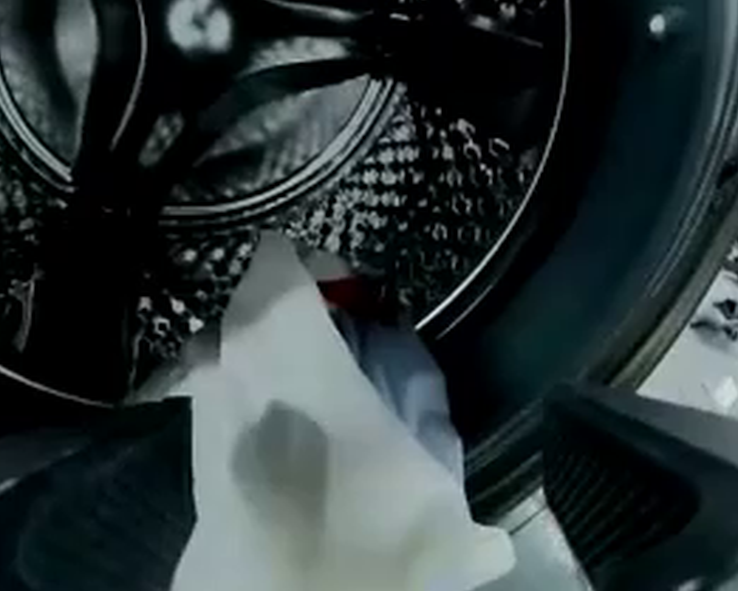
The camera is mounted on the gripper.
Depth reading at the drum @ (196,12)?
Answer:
35.0 cm.
